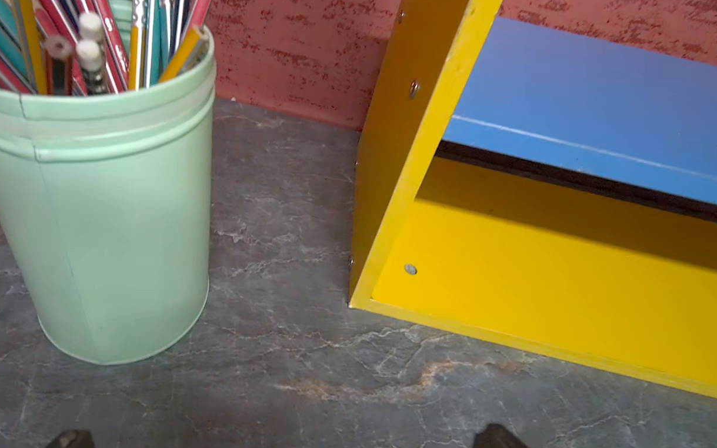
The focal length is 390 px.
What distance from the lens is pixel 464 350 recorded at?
0.293 metres

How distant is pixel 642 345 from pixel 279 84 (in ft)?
1.325

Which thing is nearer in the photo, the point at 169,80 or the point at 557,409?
the point at 169,80

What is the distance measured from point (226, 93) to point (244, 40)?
0.221ft

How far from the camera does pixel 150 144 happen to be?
13.6cm

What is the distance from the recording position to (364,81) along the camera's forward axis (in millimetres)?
465

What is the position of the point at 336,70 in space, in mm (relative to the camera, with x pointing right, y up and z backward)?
(-30, 165, -457)

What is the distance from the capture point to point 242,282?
27.4 cm

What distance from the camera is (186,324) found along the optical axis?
231 millimetres

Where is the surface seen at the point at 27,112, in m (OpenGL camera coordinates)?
(-0.103, 0.033, -0.106)

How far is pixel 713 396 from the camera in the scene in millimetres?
331

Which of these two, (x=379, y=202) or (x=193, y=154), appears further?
(x=379, y=202)

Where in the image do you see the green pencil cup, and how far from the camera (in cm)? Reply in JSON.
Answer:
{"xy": [113, 213], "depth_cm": 14.3}

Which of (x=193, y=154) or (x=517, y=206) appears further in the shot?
(x=517, y=206)

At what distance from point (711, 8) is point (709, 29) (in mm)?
19

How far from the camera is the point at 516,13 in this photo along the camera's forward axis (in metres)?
0.425

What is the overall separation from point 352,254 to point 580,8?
1.052 ft

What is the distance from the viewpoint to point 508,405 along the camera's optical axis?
0.899 feet
